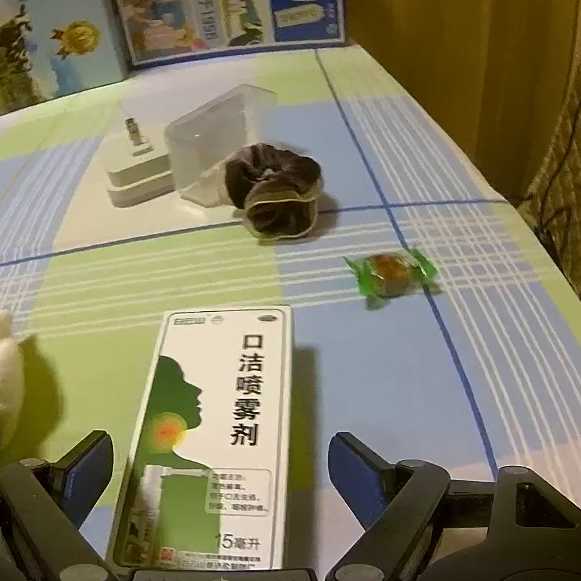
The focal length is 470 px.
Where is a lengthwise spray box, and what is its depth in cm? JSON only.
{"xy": [206, 484], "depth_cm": 13.3}
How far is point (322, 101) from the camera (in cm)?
39.9
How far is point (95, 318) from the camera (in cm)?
25.6
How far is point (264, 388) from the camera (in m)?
0.151
